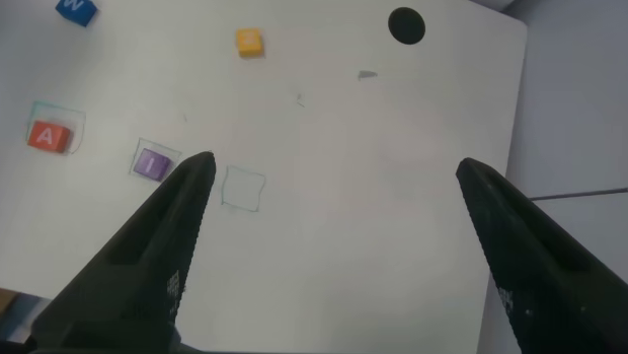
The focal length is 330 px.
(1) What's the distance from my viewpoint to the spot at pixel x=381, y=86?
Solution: In camera coordinates, the spot at pixel x=381, y=86 has a depth of 18.5 in.
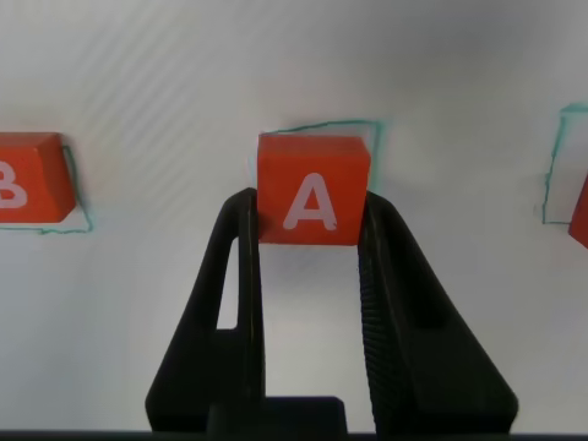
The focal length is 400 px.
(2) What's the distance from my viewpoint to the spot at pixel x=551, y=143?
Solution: In camera coordinates, the spot at pixel x=551, y=143 has a depth of 5.9 in.
